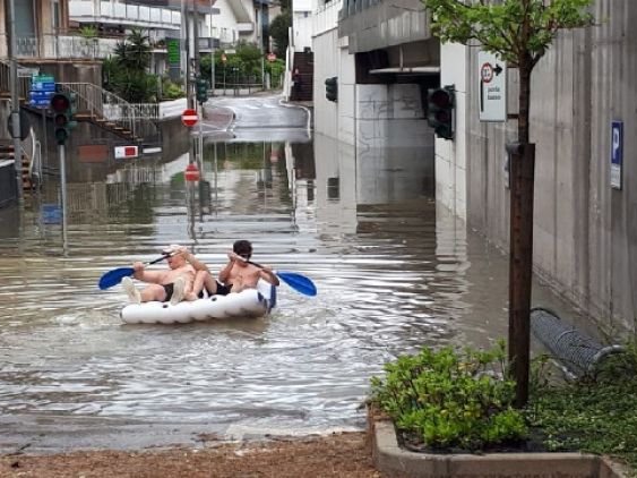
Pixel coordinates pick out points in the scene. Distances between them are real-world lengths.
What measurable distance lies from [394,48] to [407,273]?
27.2 m

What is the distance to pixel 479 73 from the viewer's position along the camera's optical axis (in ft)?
80.4

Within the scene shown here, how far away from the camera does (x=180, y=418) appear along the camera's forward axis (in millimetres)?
10872

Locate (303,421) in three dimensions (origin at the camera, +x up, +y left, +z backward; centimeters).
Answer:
(-141, 11, -1069)

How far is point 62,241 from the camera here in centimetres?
2440

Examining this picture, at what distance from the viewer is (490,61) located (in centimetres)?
2282

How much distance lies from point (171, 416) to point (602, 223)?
6.09m

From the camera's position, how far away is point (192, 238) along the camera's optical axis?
80.3 ft

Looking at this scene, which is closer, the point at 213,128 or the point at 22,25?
the point at 22,25

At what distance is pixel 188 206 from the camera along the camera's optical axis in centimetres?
3095

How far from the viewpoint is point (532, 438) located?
320 inches

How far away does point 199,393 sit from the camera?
39.1 feet

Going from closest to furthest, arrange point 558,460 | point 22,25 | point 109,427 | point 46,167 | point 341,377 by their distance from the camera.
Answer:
point 558,460 < point 109,427 < point 341,377 < point 46,167 < point 22,25

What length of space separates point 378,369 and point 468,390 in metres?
4.66

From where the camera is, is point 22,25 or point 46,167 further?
point 22,25

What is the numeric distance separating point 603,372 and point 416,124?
1809 inches

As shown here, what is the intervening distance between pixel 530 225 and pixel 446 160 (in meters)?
21.6

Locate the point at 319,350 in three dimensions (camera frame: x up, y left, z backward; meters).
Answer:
(-1.13, -0.01, -14.04)

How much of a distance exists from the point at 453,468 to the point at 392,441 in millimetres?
558

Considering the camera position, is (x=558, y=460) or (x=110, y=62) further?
(x=110, y=62)

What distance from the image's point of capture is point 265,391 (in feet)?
39.3

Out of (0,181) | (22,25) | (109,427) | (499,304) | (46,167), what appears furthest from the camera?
(22,25)

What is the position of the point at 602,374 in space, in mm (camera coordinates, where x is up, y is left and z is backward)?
(-929, -1949, -9574)
